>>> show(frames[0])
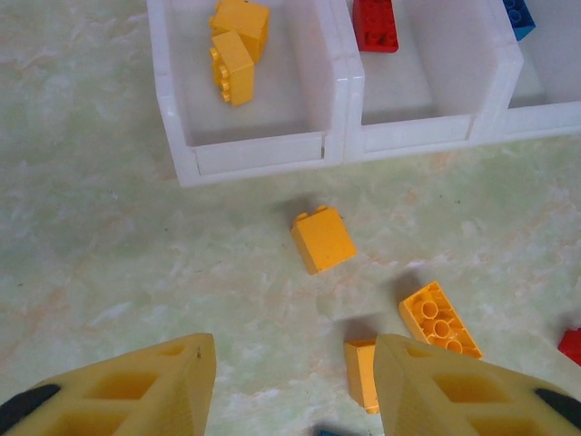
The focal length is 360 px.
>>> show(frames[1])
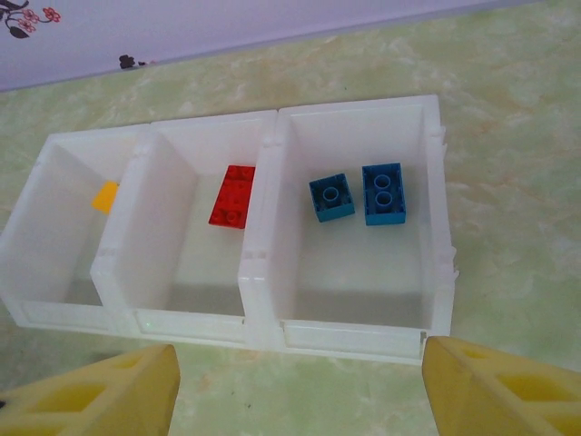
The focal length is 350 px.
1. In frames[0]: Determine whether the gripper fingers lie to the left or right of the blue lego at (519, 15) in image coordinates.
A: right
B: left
B: left
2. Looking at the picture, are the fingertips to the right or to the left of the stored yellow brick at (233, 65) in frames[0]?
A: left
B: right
B: right
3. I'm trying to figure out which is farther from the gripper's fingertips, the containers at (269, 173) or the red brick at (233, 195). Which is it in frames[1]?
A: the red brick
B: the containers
A: the red brick
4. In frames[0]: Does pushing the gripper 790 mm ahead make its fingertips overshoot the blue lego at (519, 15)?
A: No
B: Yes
B: Yes
